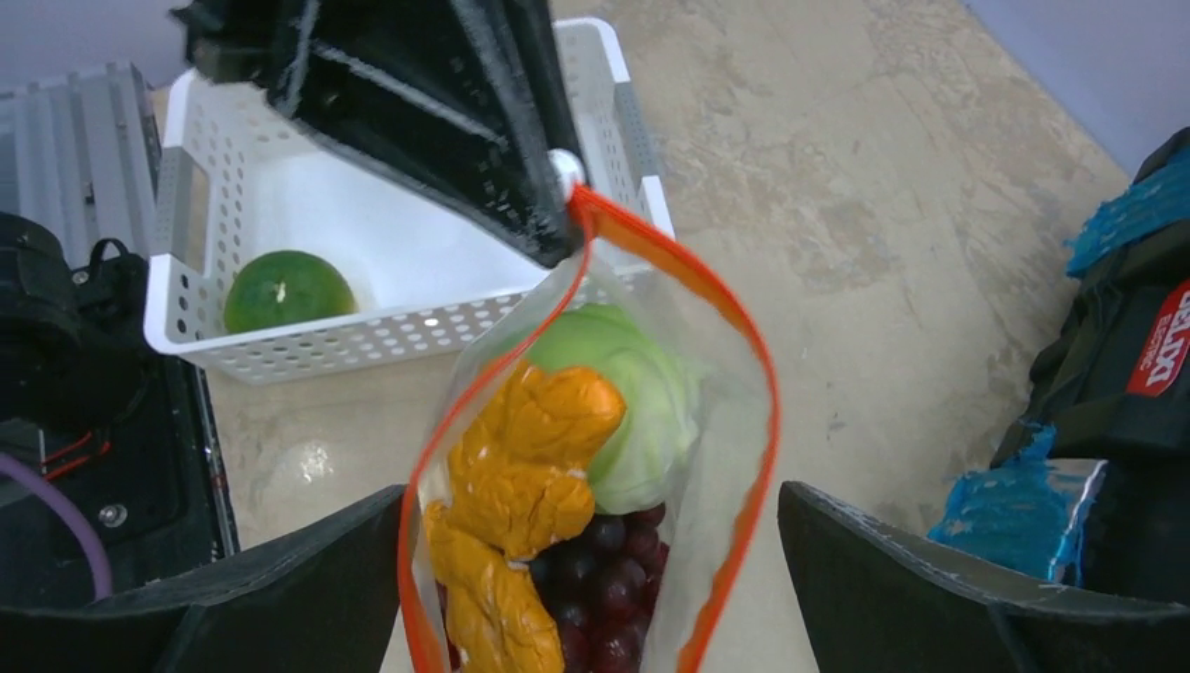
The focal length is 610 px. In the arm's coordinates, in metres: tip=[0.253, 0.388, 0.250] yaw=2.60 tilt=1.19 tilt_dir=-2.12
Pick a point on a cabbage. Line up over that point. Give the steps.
Cabbage: pixel (592, 337)
Spot straight below the gripper: (590, 579)
Gap right in the picture: about -0.001 m
Gap up in the picture: about 0.077 m
Picture right, in the arm's axes = (cos(yaw), sin(yaw)) = (cos(2.60), sin(2.60)) = (-0.857, 0.516)
Picture up, in the arm's axes = (-sin(yaw), cos(yaw)) = (-0.516, -0.857)
Move = gap right * picture right + gap up * picture up = -0.001 * (-0.857, 0.516) + 0.077 * (-0.516, -0.857) = (-0.039, -0.067) m
New position = tip + move = (0.253, 0.388) + (-0.039, -0.067) = (0.214, 0.321) m
Distance to move = sqrt((-0.039)^2 + (-0.067)^2) = 0.078 m
Lined up to begin with (within 0.02 m)? 0.078 >= 0.02, so no
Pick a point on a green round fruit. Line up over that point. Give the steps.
Green round fruit: pixel (291, 290)
Spot straight below the gripper: (590, 579)
Gap right in the picture: about -0.181 m
Gap up in the picture: about 0.159 m
Picture right, in the arm's axes = (cos(yaw), sin(yaw)) = (cos(2.60), sin(2.60)) = (-0.857, 0.516)
Picture up, in the arm's axes = (-sin(yaw), cos(yaw)) = (-0.516, -0.857)
Move = gap right * picture right + gap up * picture up = -0.181 * (-0.857, 0.516) + 0.159 * (-0.516, -0.857) = (0.073, -0.230) m
New position = tip + move = (0.253, 0.388) + (0.073, -0.230) = (0.326, 0.158) m
Distance to move = sqrt(0.073^2 + (-0.230)^2) = 0.241 m
Lined up to begin with (within 0.02 m)? 0.241 >= 0.02, so no
